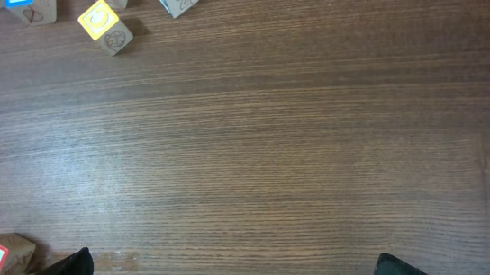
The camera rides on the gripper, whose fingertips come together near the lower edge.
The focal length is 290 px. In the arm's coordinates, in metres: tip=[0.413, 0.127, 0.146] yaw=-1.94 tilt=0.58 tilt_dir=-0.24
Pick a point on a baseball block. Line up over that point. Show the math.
Baseball block: at (101, 22)
Going straight down, the gripper lands at: (249, 229)
Gap right in the picture: about -0.131 m
Gap up in the picture: about 0.182 m
Picture right, in the arm's axes = (cos(yaw), sin(yaw)) = (cos(-1.94), sin(-1.94)) = (-0.361, -0.933)
Picture up, in the arm's axes = (-sin(yaw), cos(yaw)) = (0.933, -0.361)
Move = gap right * picture right + gap up * picture up = -0.131 * (-0.361, -0.933) + 0.182 * (0.933, -0.361) = (0.217, 0.057) m
New position = tip + move = (0.413, 0.127) + (0.217, 0.057) = (0.630, 0.184) m
Distance to move = sqrt(0.217^2 + 0.057^2) = 0.224 m
Lined up to begin with (within 0.02 m)? 0.224 >= 0.02, so no
